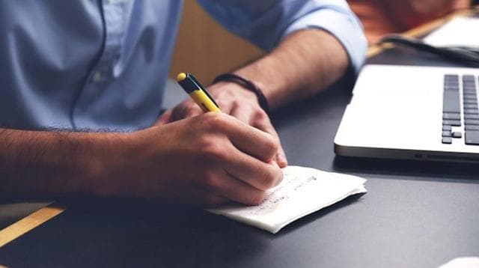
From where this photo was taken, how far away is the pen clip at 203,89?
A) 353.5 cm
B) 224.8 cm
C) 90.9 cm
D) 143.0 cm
C)
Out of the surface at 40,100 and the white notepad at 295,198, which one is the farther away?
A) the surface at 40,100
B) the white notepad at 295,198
A)
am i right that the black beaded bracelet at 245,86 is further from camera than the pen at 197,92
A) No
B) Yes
B)
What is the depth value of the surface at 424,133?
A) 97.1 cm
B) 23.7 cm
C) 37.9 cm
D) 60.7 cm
A)
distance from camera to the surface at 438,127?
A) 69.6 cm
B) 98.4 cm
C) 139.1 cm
B)
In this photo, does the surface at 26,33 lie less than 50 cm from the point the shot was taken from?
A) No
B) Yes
A)
